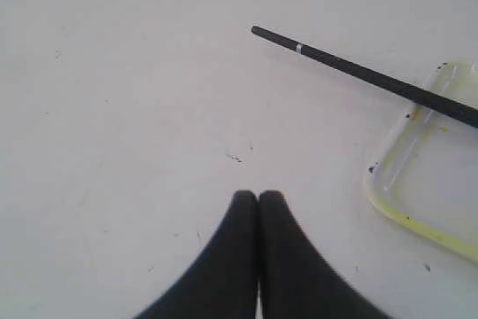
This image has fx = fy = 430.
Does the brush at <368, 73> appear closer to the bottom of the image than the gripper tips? No.
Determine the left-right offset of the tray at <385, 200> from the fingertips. Approximately 86mm to the right.
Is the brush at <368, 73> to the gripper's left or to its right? Confirmed: right.
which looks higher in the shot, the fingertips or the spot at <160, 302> The fingertips are higher in the shot.
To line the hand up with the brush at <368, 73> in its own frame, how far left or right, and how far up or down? Go 94mm to the right and 29mm down.
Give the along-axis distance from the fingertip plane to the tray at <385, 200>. 146mm ahead.
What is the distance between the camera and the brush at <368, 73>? I'd say 358mm.
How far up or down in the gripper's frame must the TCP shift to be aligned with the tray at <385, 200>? It's 87mm down.
